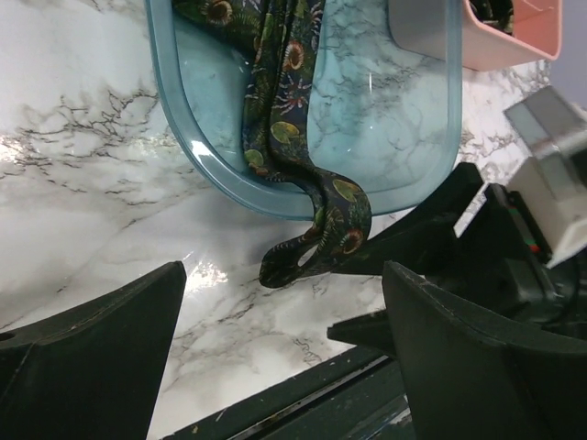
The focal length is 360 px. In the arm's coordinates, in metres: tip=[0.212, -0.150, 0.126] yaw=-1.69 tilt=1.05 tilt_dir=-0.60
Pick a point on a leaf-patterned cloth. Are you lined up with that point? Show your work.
Leaf-patterned cloth: at (276, 32)
Spot straight below the gripper: (179, 252)
Offset right in the image ≈ 0.053 m
Offset up in the image ≈ 0.148 m
Image right, in the arm's axes = (cos(yaw), sin(yaw)) = (cos(-1.69), sin(-1.69)) = (-0.119, -0.993)
Image up, in the arm's axes = (-sin(yaw), cos(yaw)) = (0.993, -0.119)
Move = offset right × image right + offset up × image up = 0.053 × (-0.119, -0.993) + 0.148 × (0.993, -0.119) = (0.141, -0.070) m
Target = tip + move = (0.212, -0.150) + (0.141, -0.070) = (0.353, -0.220) m
Distance to move = √(0.141² + (-0.070)²) = 0.157 m
Lined up (within 0.02 m)? 0.157 ≥ 0.02, so no
